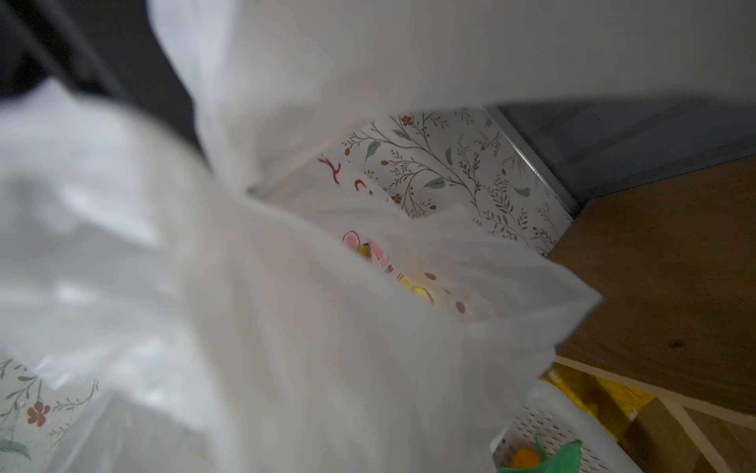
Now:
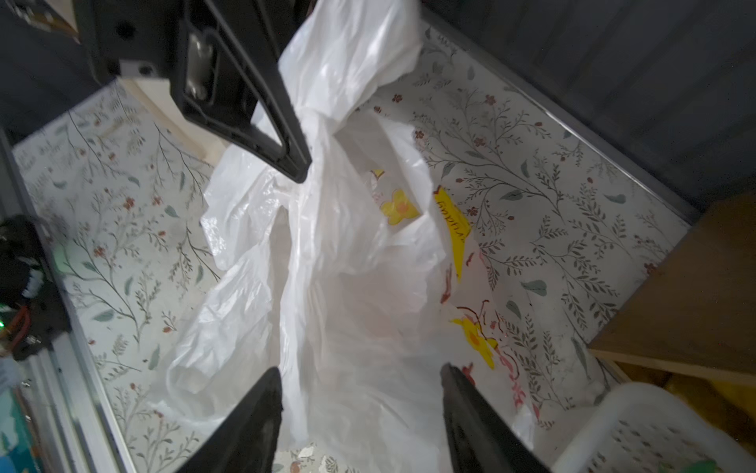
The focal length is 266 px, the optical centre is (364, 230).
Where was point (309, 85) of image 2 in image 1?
moved
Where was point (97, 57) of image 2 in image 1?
moved
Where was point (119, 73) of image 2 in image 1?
moved
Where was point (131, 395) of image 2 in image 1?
out of view
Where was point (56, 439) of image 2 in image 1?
out of view
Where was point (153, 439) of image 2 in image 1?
out of view
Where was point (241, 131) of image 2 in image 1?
moved
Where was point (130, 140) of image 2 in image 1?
out of view
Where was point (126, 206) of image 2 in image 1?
out of view
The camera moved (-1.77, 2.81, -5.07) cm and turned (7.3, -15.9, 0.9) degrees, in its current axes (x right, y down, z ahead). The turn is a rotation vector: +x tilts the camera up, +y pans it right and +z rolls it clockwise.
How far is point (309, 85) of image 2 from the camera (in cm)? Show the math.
Match in image 1: it moved, so can't triangulate
Estimated depth ≈ 11.6 cm
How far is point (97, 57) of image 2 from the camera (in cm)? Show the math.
Match in image 1: it moved, so can't triangulate
Estimated depth ≈ 11.4 cm
